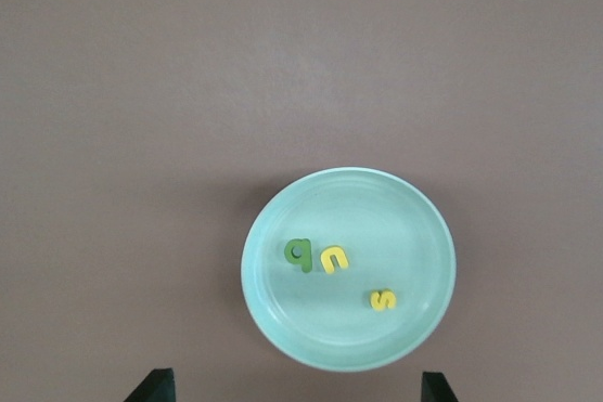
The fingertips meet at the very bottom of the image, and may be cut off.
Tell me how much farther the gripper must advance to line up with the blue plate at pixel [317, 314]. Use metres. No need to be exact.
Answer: ~0.25 m
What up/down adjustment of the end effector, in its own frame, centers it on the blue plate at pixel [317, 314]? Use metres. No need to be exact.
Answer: 0.05 m down
